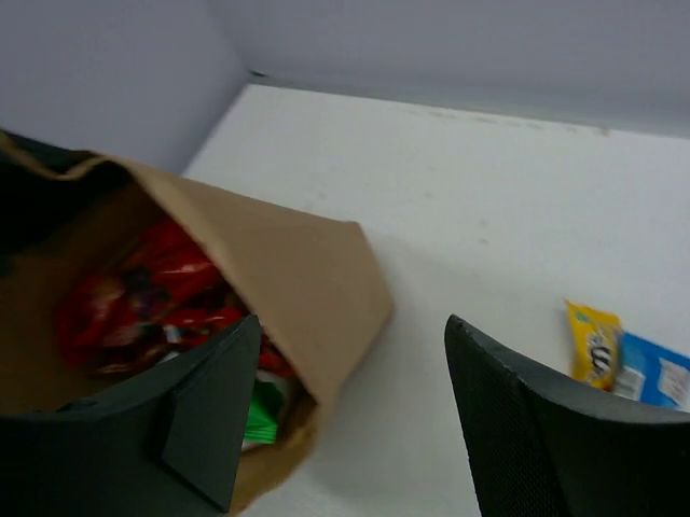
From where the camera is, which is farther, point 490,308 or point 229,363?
point 490,308

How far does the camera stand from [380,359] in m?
0.496

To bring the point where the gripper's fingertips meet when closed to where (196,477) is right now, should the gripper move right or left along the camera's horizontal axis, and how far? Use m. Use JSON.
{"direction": "left", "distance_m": 0.032}

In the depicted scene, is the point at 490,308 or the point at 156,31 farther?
the point at 156,31

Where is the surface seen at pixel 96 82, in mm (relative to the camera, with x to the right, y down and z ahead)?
(-408, -291, 665)

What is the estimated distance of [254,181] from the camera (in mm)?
697

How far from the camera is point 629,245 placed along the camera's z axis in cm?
46.1

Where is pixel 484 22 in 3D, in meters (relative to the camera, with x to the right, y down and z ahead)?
(0.169, -0.314, 0.542)

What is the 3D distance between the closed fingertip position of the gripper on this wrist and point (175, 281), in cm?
24.0

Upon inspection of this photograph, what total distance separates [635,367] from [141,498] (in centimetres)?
43.1

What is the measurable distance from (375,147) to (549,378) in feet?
1.943

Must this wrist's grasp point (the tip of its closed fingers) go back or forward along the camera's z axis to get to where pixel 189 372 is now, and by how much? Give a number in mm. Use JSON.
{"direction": "back", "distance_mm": 57}

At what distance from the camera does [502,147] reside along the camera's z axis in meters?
0.570

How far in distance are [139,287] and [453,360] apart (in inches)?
12.07

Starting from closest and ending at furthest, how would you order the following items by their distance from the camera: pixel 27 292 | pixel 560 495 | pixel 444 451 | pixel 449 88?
pixel 560 495 < pixel 27 292 < pixel 444 451 < pixel 449 88

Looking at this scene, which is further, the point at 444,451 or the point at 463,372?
the point at 444,451

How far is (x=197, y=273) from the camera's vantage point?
33.9 centimetres

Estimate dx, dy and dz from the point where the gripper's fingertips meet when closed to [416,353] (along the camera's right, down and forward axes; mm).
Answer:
(73, 83, 336)

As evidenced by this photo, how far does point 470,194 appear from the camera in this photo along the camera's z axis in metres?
0.554

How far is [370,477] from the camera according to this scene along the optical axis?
0.444 metres

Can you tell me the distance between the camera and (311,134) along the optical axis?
0.703 meters

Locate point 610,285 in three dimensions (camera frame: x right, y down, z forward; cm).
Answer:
(27.4, 2.2, 44.8)

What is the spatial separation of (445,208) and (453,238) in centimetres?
4.7

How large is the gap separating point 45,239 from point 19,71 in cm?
42.3

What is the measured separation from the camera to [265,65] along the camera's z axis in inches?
33.01

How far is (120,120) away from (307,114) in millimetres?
319

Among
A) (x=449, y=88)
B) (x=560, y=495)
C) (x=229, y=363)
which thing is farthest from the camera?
(x=449, y=88)
